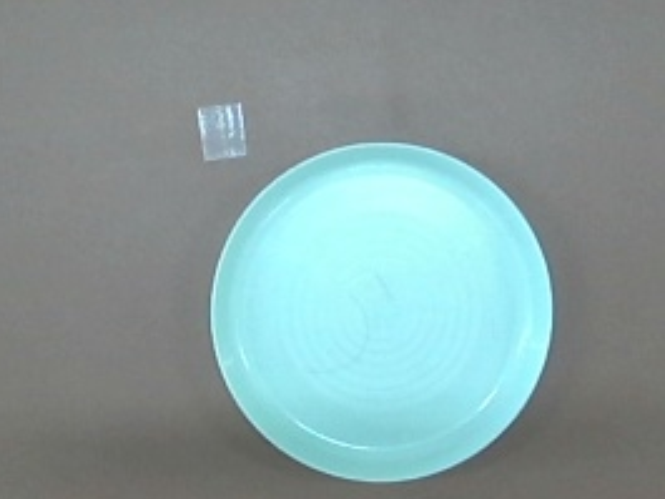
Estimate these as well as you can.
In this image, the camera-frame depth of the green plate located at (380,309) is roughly fifty-four centimetres.
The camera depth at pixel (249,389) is fifty-three centimetres.
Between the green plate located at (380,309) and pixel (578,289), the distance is eleven centimetres.
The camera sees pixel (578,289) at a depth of fifty-five centimetres.
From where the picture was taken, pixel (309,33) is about fifty-four centimetres away.
